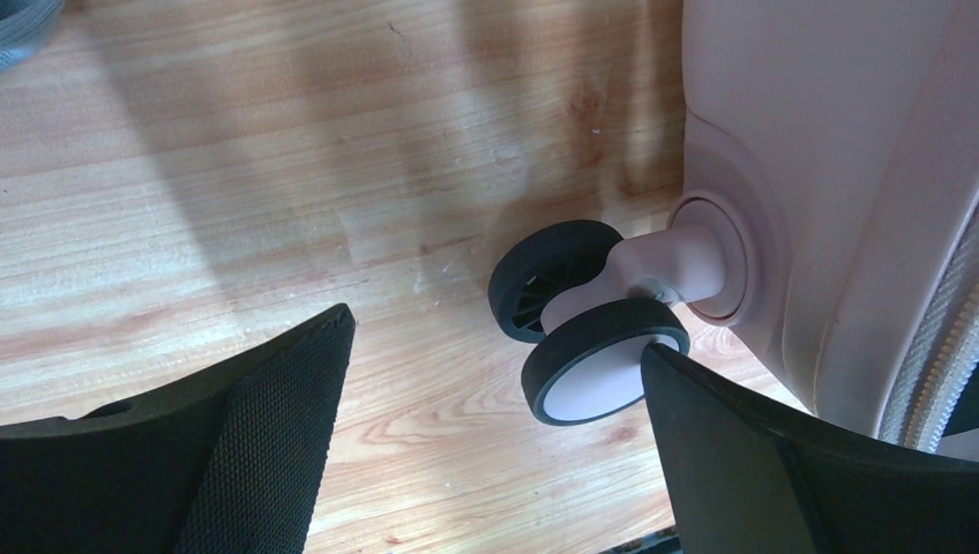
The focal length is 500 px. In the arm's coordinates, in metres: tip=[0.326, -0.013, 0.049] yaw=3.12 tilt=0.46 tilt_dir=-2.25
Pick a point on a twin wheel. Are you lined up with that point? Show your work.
Twin wheel: pixel (590, 359)
Going straight down, the gripper lands at: (465, 280)
Error right in the image ~ 0.023 m
Error up in the image ~ 0.001 m
Image right, in the arm's axes = (cos(yaw), sin(yaw)) = (cos(3.12), sin(3.12)) = (-1.000, 0.022)
Image up, in the arm's axes = (-sin(yaw), cos(yaw)) = (-0.022, -1.000)
Move = error right * image right + error up * image up = 0.023 * (-1.000, 0.022) + 0.001 * (-0.022, -1.000) = (-0.023, 0.000) m
New position = tip + move = (0.326, -0.013) + (-0.023, 0.000) = (0.303, -0.013) m
Distance to move = sqrt((-0.023)**2 + 0.000**2) = 0.023 m
Lined up (within 0.02 m)? 0.023 >= 0.02, so no
